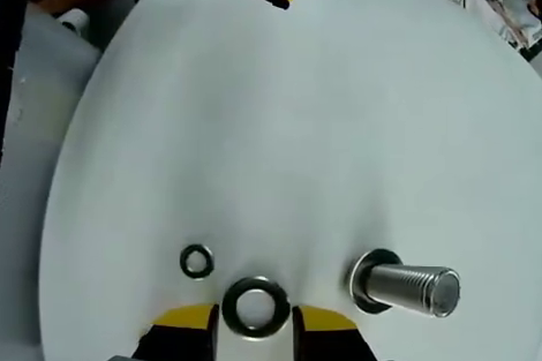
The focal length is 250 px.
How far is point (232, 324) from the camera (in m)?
0.120
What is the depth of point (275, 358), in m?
0.116
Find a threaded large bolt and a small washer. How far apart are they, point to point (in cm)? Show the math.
Threaded large bolt: at (382, 284), depth ≈ 9.4 cm
Small washer: at (197, 275), depth ≈ 12.7 cm
Gap across the image ≈ 8.8 cm
Depth gap = 12.7 - 9.4 = 3.3 cm
Distance = √(gap across the image² + depth gap²) = √(8.8² + 3.3²) = 9.4 cm
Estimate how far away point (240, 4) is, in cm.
17.2
